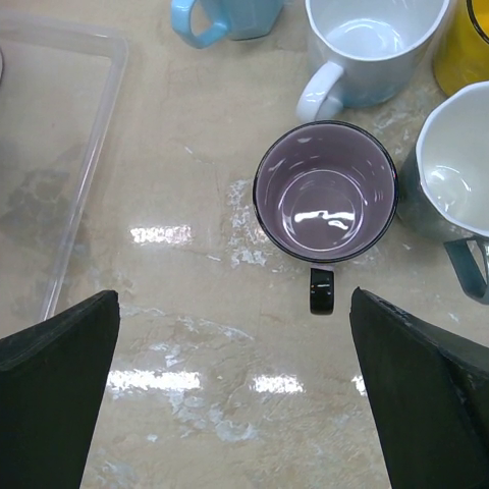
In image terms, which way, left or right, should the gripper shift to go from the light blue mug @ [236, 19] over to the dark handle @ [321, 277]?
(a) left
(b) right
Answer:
(b)
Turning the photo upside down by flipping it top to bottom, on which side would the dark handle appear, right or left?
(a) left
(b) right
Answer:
(b)
